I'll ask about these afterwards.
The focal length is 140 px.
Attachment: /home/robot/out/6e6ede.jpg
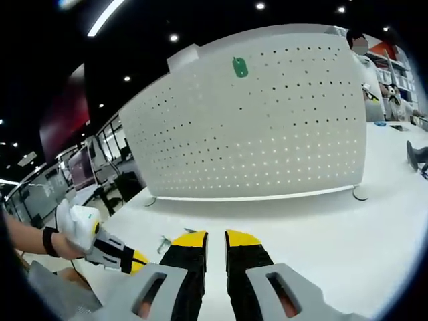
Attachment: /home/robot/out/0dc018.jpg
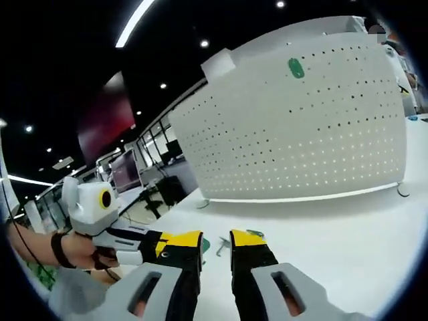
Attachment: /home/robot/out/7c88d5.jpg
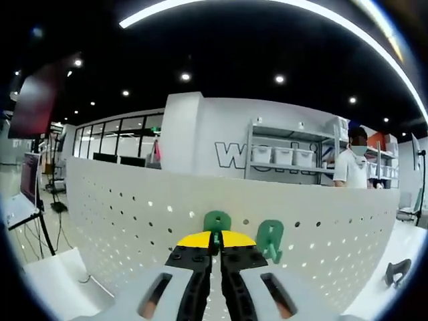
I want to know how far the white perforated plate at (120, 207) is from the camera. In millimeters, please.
151 mm

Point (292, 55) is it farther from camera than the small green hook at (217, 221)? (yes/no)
Yes

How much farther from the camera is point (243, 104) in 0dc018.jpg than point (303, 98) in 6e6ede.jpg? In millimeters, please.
100 mm

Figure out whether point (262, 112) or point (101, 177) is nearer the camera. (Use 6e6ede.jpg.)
Point (262, 112)

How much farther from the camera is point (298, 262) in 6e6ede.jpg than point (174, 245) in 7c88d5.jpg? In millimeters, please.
25 mm

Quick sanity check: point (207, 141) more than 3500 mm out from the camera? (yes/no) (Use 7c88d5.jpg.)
No

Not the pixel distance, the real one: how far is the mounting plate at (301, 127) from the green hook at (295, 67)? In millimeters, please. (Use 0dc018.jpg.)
132 mm

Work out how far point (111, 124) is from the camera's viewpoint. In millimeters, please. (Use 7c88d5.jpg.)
3688 mm

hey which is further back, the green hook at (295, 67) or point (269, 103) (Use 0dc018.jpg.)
Point (269, 103)

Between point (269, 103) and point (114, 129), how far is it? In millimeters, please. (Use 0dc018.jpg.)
704 mm

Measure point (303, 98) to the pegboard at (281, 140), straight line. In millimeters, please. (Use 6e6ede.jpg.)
104 mm

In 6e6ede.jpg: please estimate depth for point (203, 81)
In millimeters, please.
270 mm

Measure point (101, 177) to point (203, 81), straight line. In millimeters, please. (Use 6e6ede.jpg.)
5106 mm

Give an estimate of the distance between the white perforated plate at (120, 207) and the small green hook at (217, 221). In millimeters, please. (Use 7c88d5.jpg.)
131 mm

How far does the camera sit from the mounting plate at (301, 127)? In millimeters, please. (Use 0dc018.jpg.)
258 mm

